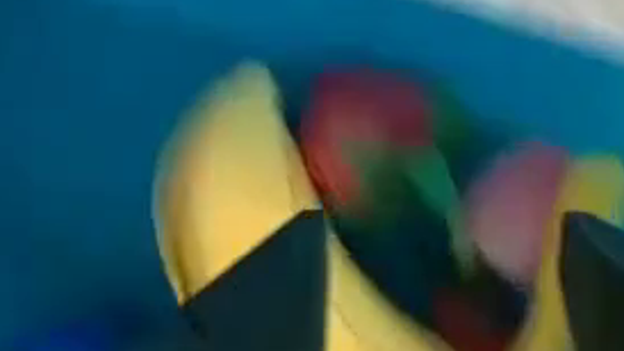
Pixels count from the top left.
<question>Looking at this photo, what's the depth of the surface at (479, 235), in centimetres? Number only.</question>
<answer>13.4</answer>
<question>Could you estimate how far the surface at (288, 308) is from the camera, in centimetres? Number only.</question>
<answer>7.8</answer>
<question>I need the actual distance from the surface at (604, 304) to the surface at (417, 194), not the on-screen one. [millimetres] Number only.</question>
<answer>53</answer>
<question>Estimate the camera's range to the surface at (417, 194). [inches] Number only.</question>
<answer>5.4</answer>
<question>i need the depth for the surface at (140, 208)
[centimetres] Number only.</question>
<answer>18.1</answer>
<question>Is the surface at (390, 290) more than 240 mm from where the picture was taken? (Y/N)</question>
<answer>N</answer>
